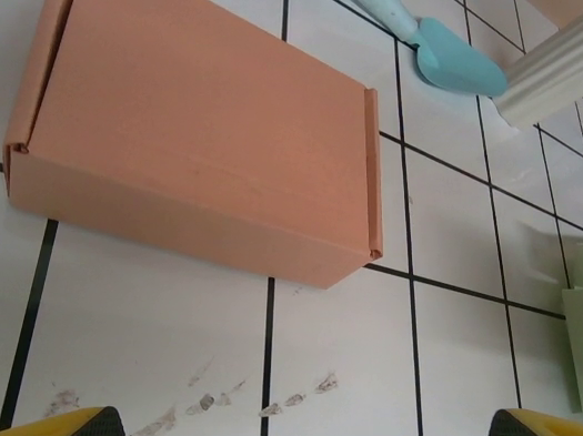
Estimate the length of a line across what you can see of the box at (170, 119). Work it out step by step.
True size: about 15.3 cm
Edge pixels: (23, 80), (379, 176)
Apparent size = sqrt((379 - 23)^2 + (176 - 80)^2) = 369 px
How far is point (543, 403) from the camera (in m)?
0.319
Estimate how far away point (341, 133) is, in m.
0.217
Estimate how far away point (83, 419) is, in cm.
8.2
